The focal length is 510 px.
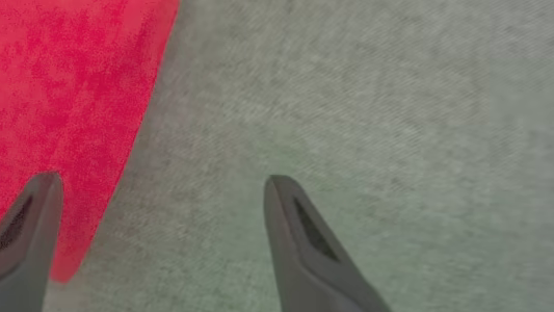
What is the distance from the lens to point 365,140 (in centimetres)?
15.1

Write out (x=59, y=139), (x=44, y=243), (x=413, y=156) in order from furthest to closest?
1. (x=413, y=156)
2. (x=59, y=139)
3. (x=44, y=243)

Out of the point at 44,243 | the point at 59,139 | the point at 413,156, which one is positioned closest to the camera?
the point at 44,243

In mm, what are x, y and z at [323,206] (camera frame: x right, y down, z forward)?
(12, 13, 147)

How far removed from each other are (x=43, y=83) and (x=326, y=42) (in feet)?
0.259

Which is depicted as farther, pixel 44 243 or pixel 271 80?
pixel 271 80

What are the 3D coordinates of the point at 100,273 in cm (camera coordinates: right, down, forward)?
(-4.5, 3.0, 13.0)

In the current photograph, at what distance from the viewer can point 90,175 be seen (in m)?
0.125

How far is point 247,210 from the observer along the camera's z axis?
0.141 metres

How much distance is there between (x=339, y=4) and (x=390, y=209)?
0.058 m

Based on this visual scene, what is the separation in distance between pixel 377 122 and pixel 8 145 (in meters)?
0.099

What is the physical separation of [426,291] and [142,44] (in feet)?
0.327

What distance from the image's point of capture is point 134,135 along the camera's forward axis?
0.130 metres

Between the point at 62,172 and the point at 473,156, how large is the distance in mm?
112

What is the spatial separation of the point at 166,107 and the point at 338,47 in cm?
5.2

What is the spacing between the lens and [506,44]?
0.167m

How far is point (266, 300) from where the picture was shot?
0.142 meters

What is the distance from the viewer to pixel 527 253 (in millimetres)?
164

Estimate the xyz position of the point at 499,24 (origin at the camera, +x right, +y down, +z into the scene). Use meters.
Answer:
(0.064, -0.039, 0.167)

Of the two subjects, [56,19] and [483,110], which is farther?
[483,110]

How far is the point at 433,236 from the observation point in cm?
15.5

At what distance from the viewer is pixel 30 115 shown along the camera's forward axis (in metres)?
0.119
